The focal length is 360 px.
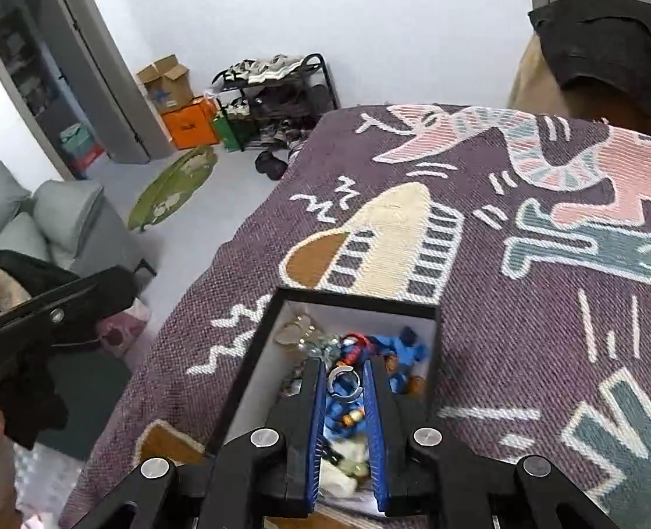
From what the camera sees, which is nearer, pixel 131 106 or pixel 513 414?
pixel 513 414

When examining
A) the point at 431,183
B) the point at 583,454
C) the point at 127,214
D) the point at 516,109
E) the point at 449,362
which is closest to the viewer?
the point at 583,454

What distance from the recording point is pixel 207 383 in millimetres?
260

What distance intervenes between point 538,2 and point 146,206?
236.3 centimetres

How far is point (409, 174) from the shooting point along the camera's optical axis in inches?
14.12

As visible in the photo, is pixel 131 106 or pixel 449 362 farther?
pixel 131 106

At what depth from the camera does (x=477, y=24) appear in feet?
3.83

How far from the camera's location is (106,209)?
4.104 feet

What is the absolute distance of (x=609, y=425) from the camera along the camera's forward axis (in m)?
0.15

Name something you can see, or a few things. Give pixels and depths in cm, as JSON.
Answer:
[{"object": "box", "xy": [243, 377], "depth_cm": 19.8}]

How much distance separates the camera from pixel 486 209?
11.80 inches

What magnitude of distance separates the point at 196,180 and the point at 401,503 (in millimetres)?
2219

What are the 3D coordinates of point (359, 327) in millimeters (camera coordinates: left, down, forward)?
(-21, 40, 221)

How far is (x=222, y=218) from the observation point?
170.3cm

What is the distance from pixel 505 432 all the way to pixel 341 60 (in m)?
1.82

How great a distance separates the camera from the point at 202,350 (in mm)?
279

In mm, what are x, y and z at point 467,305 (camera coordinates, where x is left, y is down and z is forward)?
(-103, 30, 244)

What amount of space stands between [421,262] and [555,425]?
0.16 m
